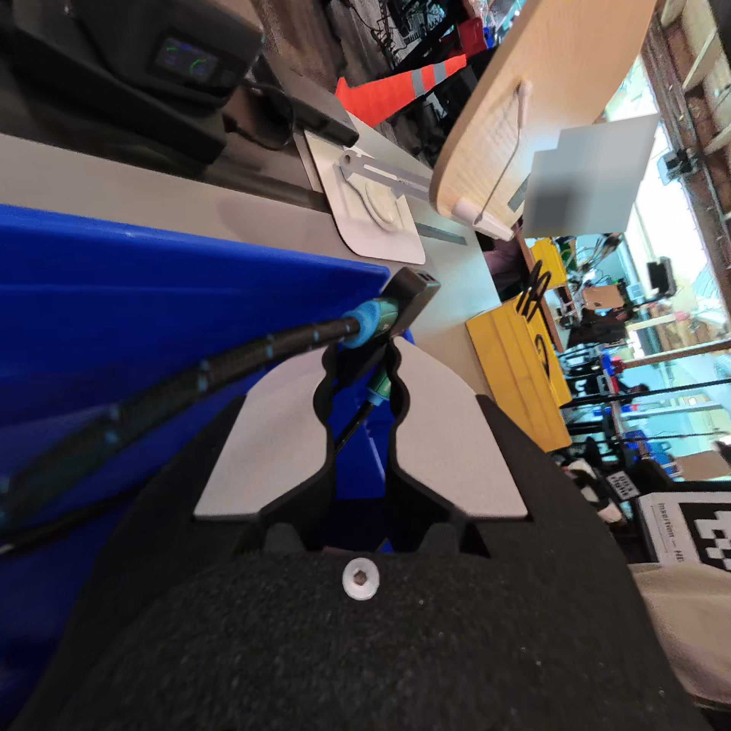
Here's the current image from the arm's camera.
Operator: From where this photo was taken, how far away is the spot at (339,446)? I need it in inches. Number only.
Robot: 6
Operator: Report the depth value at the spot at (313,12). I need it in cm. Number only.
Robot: 200
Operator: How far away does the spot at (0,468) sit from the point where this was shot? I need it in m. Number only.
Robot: 0.12
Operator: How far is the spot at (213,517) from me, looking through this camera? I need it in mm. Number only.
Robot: 62
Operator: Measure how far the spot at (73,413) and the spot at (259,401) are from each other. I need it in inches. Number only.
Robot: 4
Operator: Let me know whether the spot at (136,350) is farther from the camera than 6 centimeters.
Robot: Yes
